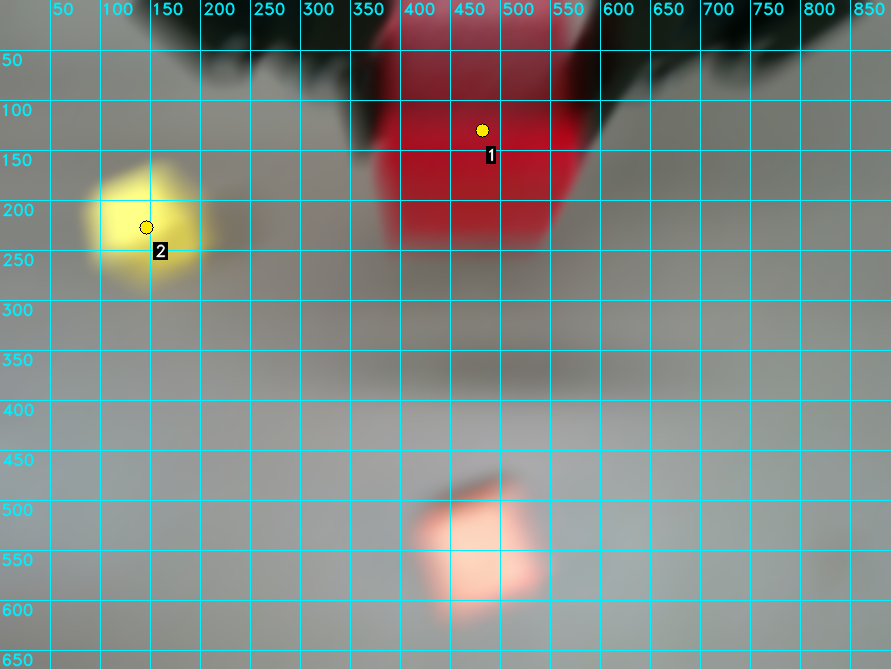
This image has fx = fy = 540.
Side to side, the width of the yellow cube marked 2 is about eight centimetres.
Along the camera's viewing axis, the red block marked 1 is thirteen centimetres out.
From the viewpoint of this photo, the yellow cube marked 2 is thirty-five centimetres away.
